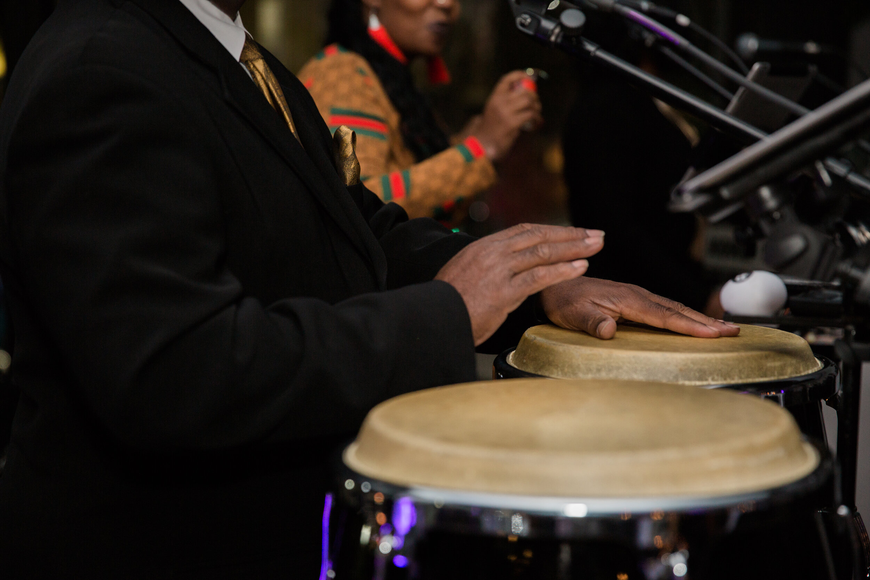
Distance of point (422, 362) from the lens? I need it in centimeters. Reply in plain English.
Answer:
Looking through the camera, point (422, 362) is about 103.3 centimeters away.
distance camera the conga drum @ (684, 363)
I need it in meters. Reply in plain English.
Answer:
The depth of the conga drum @ (684, 363) is 1.092 meters.
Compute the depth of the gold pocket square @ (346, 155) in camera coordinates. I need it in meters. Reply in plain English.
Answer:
The gold pocket square @ (346, 155) lies at roughly 1.297 meters from the camera.
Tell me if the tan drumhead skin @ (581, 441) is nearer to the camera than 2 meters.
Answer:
yep
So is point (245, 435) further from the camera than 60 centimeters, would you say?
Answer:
yep
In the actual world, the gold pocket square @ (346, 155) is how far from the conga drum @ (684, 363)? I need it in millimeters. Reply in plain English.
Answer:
The distance separating the gold pocket square @ (346, 155) and the conga drum @ (684, 363) is roughly 420 millimeters.
